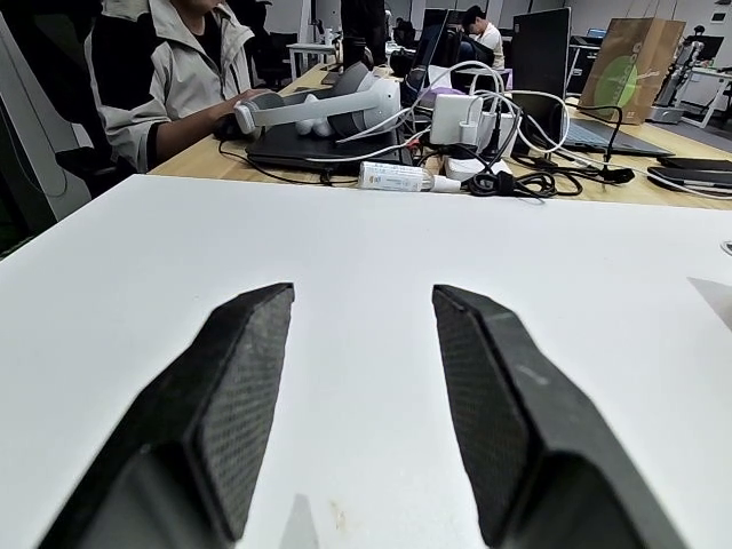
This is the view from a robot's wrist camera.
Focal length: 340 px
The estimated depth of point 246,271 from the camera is 30.1 cm.
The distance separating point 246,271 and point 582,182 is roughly 56.2 cm.
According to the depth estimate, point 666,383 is 22.5 cm from the camera.
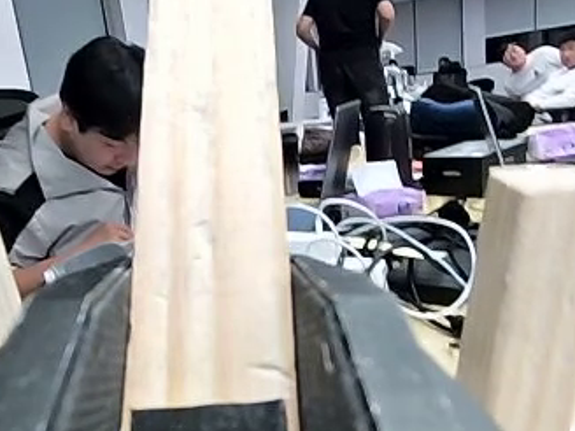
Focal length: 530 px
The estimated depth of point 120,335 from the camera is 8.3 cm.
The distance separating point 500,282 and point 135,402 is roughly 8.8 cm.
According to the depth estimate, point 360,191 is 106.0 cm from the camera.
